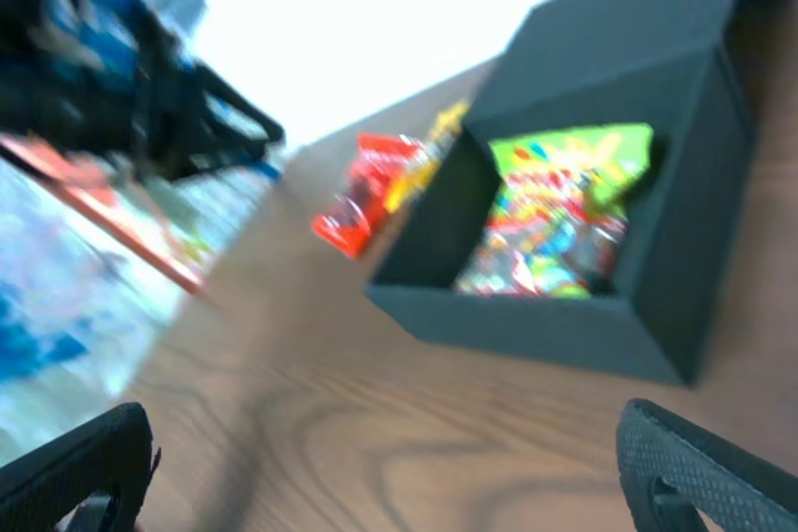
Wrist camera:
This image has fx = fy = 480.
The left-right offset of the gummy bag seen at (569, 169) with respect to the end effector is fourteen centimetres right.
